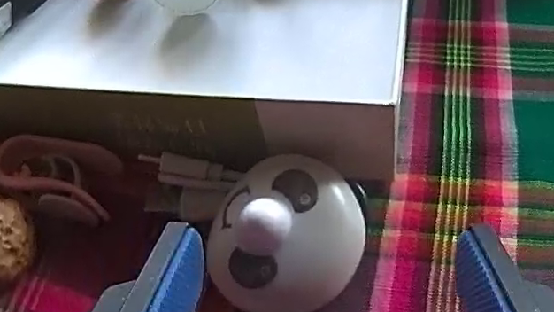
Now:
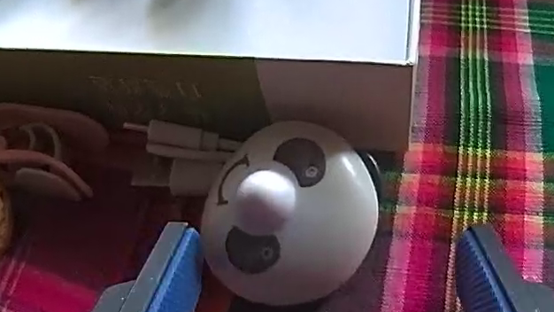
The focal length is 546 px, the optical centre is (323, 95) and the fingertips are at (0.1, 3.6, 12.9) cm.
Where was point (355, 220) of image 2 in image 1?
[344, 242]
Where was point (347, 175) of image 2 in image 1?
[337, 202]
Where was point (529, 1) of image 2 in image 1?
[511, 39]
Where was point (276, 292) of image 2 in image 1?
[273, 306]
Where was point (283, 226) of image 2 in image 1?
[280, 248]
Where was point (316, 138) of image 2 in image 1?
[309, 170]
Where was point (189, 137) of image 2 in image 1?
[197, 168]
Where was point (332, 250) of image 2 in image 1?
[323, 269]
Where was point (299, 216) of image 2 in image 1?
[294, 239]
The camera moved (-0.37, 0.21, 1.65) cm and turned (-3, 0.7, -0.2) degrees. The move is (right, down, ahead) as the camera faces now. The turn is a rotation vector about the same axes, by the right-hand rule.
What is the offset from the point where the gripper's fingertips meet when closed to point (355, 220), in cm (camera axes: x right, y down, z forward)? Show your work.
Same point in image 1: (344, 242)
Lens distortion: small
With the camera's turn undone = (344, 242) rotated by (3, -0.7, 0.2) degrees = (337, 212)
Shift in x = 337 - 355 = -18 px
Pixels from centre = 337 - 323 = 14 px
Depth = (focal length · move right - pixels from centre · move ahead) / shift = (546 · (-0.37) - 14 · 1.65) / (-18) = (-202.02 - 23.1) / (-18) = -225.12 / (-18) = 12.5 cm
Right of the camera = (x - centre x) · depth / focal length = (355 - 323) · 12.5 / 546 = 0.7 cm
Down from the camera = (y - centre y) · depth / focal length = (220 - 95) · 12.5 / 546 = 2.9 cm
Offset = (right, down, depth) - fingertips = (0.7, 2.9, 12.5) - (0.1, 3.6, 12.9) = (0.6, -0.7, -0.4) cm
If I closed now, would that point be between the fingertips? yes
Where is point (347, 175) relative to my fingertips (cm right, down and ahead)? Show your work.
Same point in image 1: (337, 202)
Lens distortion: small
With the camera's turn undone = (337, 202) rotated by (3, -0.7, 0.2) degrees = (330, 173)
Shift in x = 330 - 347 = -17 px
Pixels from centre = 330 - 323 = 7 px
Depth = (focal length · move right - pixels from centre · move ahead) / shift = (546 · (-0.37) - 7 · 1.65) / (-17) = (-202.02 - 11.55) / (-17) = -213.57 / (-17) = 12.6 cm
Right of the camera = (x - centre x) · depth / focal length = (347 - 323) · 12.6 / 546 = 0.6 cm
Down from the camera = (y - centre y) · depth / focal length = (175 - 95) · 12.6 / 546 = 1.8 cm
Offset = (right, down, depth) - fingertips = (0.6, 1.8, 12.6) - (0.1, 3.6, 12.9) = (0.5, -1.8, -0.3) cm
If I closed now, would that point be between the fingertips? no
